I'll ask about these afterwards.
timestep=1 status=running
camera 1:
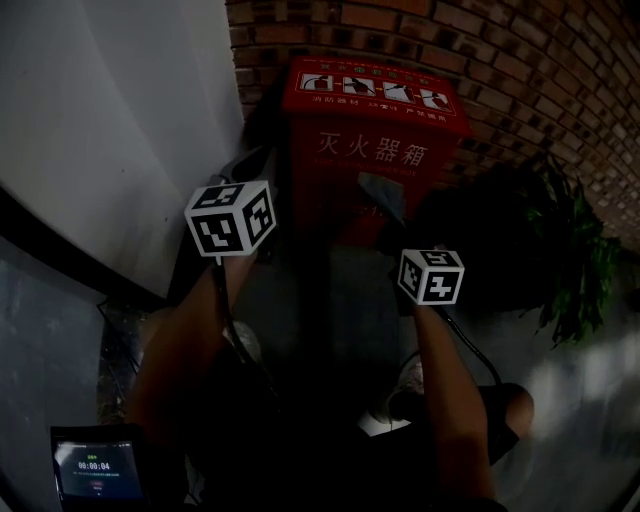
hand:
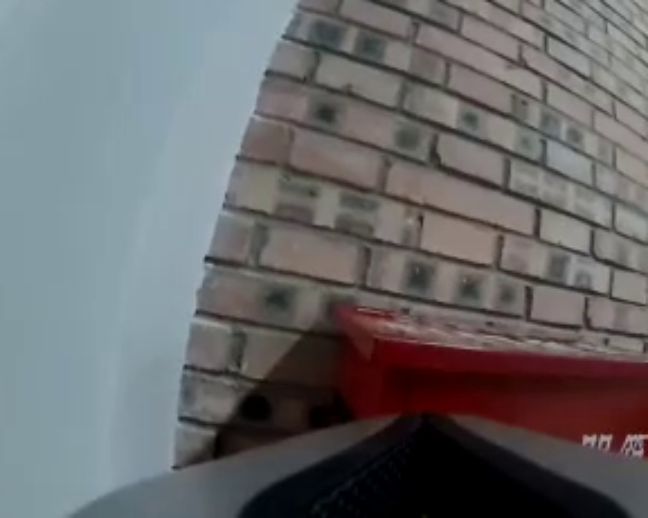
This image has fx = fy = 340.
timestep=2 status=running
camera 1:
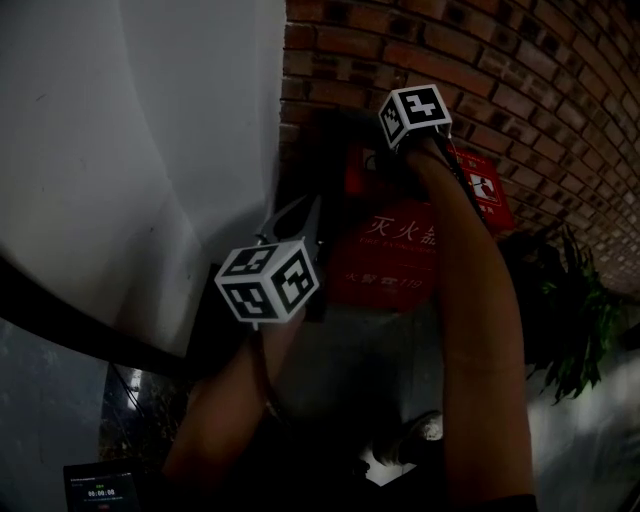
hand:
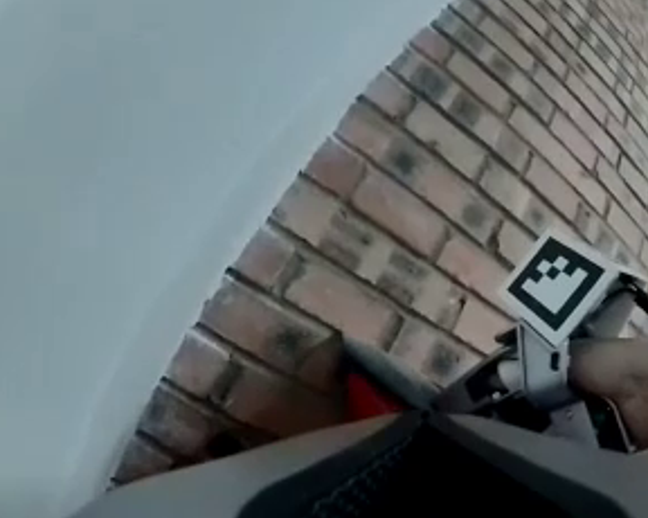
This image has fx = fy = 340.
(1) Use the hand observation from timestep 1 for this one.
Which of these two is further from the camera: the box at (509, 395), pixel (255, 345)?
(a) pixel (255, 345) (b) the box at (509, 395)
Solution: (a) pixel (255, 345)
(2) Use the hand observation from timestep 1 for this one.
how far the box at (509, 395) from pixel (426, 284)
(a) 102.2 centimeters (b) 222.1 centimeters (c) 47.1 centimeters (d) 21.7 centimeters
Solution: (d) 21.7 centimeters
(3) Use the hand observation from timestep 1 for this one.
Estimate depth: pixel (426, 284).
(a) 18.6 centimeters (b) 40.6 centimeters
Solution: (b) 40.6 centimeters
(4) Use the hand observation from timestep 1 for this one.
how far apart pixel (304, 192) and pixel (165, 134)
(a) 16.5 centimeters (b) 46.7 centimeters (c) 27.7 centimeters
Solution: (a) 16.5 centimeters
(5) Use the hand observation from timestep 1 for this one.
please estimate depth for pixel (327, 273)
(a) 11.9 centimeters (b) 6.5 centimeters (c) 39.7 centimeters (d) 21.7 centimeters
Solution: (c) 39.7 centimeters
